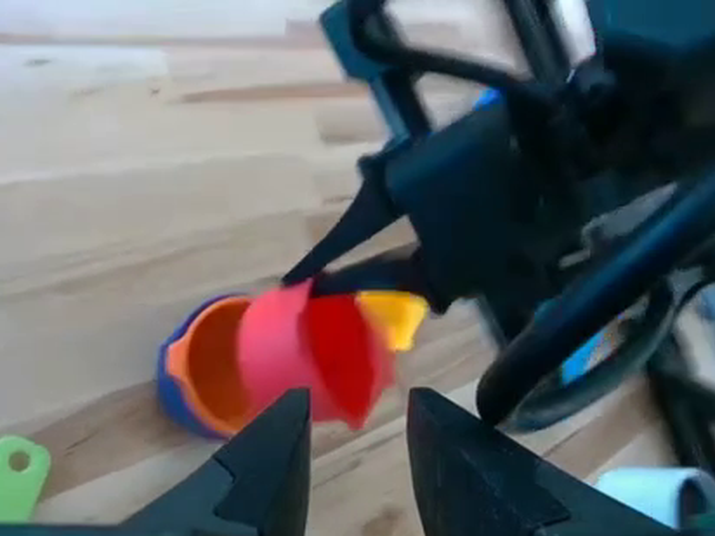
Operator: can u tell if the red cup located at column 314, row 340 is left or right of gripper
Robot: left
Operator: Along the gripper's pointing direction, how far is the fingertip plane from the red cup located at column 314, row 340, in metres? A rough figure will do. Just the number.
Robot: 0.16
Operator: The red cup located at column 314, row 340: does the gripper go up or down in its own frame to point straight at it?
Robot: down
